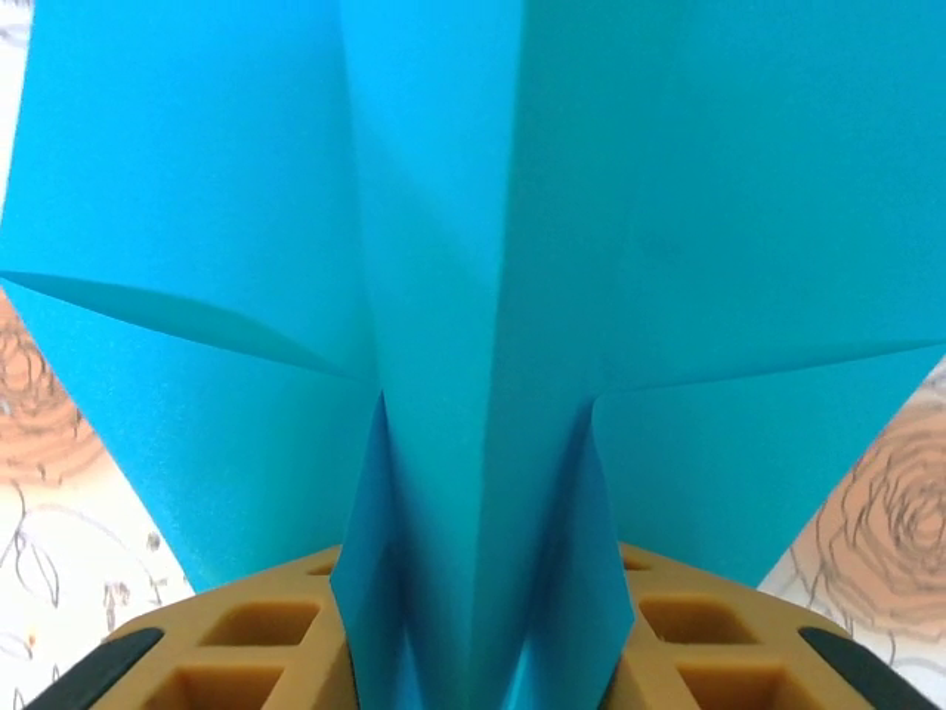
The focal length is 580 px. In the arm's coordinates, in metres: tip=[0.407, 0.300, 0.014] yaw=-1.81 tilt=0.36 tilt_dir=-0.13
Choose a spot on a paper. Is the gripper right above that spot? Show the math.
Paper: at (497, 221)
Going straight down, the gripper lands at: (477, 566)
Offset right in the image ≈ 0.004 m
Offset up in the image ≈ 0.052 m
Image right, in the arm's axes = (cos(yaw), sin(yaw)) = (cos(-1.81), sin(-1.81)) = (-0.237, -0.972)
Image up, in the arm's axes = (-sin(yaw), cos(yaw)) = (0.972, -0.237)
Move = offset right · image right + offset up · image up = 0.004 · (-0.237, -0.972) + 0.052 · (0.972, -0.237) = (0.050, -0.016) m
Target = tip + move = (0.407, 0.300) + (0.050, -0.016) = (0.457, 0.284) m
Distance to move = √(0.050² + (-0.016)²) = 0.052 m
Lined up (within 0.02 m)? 0.052 ≥ 0.02, so no
